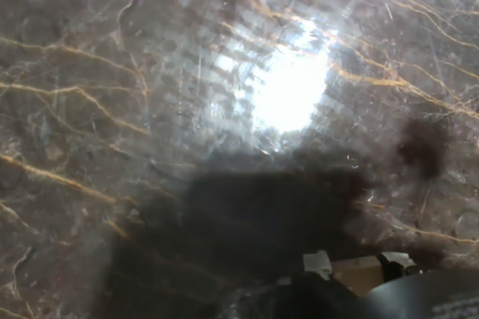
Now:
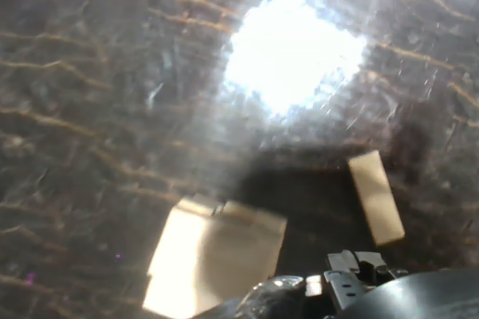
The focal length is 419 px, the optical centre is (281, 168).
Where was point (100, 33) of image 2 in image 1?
[143, 54]
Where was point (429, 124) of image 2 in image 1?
out of view
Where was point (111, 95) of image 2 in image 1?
[148, 147]
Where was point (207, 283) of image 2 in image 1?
out of view
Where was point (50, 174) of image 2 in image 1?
[38, 255]
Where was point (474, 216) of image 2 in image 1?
out of view
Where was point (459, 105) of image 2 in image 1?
out of view
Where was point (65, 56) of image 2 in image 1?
[85, 81]
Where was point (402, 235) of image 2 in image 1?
out of view
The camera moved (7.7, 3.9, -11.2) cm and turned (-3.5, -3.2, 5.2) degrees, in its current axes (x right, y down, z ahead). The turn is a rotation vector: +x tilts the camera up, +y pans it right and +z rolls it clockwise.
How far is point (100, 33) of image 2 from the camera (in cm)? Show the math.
Same point in image 1: (143, 54)
Lens distortion: small
Without the rotation = (143, 54) rotated by (3.5, 3.2, -5.2) degrees = (155, 40)
Disparity in x = 155 − 100 = 55 px
Pixels from centre = 155 − 281 = -126 px
Depth = (focal length × move right − pixels from centre × move ahead) / disparity = (419 × 7.7 − (-126) × (-11.2)) / 55 = (3226.3 − 1411.2) / 55 = 1815.1 / 55 = 33.0 cm
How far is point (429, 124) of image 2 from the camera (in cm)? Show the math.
Same point in image 1: out of view, so can't triangulate
Depth ≈ 34.7 cm
